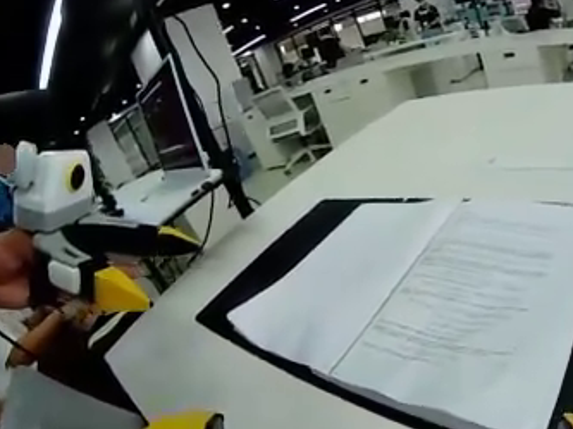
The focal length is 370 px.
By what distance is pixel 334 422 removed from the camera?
26.1cm

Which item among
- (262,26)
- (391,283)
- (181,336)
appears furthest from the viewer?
(262,26)

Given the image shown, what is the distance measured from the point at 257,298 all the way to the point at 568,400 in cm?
38.3

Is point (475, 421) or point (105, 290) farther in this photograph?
point (105, 290)

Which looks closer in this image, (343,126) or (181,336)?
(181,336)

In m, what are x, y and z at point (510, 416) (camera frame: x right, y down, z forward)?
(0.139, 0.130, 0.175)

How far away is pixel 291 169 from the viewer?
12.323ft

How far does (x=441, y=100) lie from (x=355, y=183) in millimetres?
560

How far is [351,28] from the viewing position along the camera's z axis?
560.7cm

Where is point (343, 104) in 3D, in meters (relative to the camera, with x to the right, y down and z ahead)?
(0.430, -0.914, 2.893)

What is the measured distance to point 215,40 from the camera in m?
4.61

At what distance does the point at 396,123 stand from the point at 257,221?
503 mm

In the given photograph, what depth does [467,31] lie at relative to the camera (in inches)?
183.50

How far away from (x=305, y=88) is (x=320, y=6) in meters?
3.19

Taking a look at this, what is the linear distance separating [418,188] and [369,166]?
210 mm

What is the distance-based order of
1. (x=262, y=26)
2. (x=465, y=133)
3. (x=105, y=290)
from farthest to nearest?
1. (x=262, y=26)
2. (x=465, y=133)
3. (x=105, y=290)

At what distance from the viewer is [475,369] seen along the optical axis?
0.730 feet

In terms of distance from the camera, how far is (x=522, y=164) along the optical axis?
0.48 m

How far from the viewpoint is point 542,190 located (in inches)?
15.57

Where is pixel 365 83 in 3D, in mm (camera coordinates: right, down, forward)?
(564, -1031, 2671)

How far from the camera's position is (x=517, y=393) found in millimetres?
186

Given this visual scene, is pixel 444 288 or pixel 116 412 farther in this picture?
pixel 116 412

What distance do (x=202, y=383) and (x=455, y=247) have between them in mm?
331
